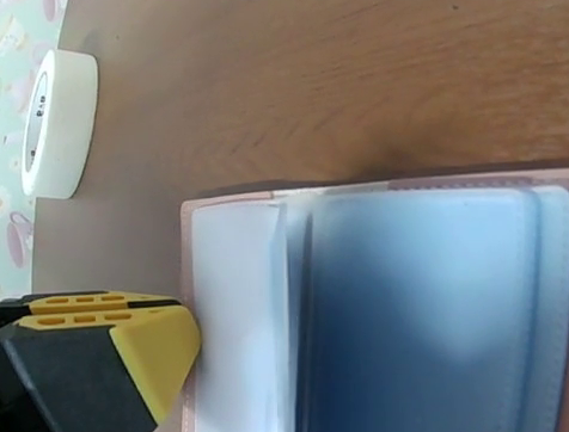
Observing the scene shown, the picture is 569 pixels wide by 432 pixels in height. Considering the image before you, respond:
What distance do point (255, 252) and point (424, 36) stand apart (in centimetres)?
7.9

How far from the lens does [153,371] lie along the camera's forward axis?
15.0cm

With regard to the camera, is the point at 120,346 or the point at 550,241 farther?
the point at 120,346

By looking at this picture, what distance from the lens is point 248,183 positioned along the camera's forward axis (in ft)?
0.56

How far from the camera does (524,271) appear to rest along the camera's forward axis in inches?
3.39

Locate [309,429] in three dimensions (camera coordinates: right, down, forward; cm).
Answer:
(0.6, 5.7, 12.8)

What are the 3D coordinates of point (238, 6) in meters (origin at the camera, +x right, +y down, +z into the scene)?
(-0.019, -0.083, 0.188)

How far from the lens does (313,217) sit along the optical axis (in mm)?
133

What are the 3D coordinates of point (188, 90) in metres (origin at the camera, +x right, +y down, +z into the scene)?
(-0.042, -0.055, 0.214)

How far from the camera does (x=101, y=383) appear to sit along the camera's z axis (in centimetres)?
14.2

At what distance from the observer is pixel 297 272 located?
0.445 ft

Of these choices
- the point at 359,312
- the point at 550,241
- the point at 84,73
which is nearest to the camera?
the point at 550,241

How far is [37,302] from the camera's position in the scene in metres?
0.17

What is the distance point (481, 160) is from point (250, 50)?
0.344ft

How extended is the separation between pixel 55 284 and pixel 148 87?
0.733 feet

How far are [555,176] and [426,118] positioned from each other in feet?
0.12

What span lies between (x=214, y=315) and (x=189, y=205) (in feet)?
0.16

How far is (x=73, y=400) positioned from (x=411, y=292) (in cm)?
10.7

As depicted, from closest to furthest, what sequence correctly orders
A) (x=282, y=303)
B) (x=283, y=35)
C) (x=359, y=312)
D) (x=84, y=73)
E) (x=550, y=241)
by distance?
1. (x=550, y=241)
2. (x=359, y=312)
3. (x=282, y=303)
4. (x=283, y=35)
5. (x=84, y=73)

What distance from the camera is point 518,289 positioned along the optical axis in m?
0.09

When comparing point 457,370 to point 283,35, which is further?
point 283,35

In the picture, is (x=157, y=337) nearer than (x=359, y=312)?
No

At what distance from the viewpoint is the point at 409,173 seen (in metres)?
0.12
